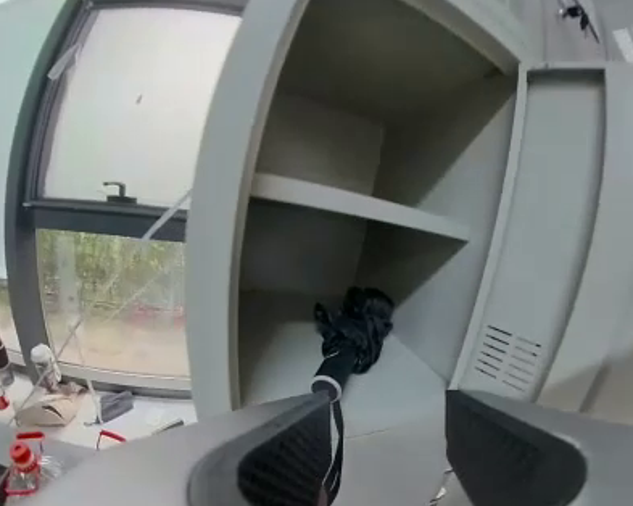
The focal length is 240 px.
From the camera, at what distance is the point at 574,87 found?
140mm

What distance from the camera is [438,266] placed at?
32.2 cm

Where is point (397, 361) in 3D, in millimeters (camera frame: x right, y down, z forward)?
(111, 159, 316)

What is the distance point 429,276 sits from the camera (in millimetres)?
338

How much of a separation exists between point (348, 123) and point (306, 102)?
107mm

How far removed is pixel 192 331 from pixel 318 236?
43.7 cm

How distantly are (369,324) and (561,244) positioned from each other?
23.8cm

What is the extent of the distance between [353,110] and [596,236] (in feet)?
1.74

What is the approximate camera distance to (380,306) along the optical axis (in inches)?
14.23

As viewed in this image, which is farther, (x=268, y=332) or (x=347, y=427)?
(x=268, y=332)

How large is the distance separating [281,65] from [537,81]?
0.27 m

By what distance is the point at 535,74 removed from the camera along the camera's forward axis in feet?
0.57

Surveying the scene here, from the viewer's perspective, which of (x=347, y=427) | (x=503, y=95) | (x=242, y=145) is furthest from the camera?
(x=503, y=95)

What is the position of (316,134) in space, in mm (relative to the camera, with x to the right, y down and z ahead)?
(-9, -269, 540)

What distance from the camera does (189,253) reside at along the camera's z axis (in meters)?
0.16

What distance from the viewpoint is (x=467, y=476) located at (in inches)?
2.23

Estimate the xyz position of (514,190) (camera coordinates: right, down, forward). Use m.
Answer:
(0.207, -0.074, 0.203)

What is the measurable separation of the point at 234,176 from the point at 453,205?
290mm

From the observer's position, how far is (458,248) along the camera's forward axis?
28.9 centimetres

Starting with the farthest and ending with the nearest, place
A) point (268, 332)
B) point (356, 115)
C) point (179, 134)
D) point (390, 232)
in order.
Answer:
point (179, 134)
point (356, 115)
point (390, 232)
point (268, 332)

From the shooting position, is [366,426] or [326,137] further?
[326,137]

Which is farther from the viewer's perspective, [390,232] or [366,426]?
[390,232]

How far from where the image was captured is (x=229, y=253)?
0.539 ft
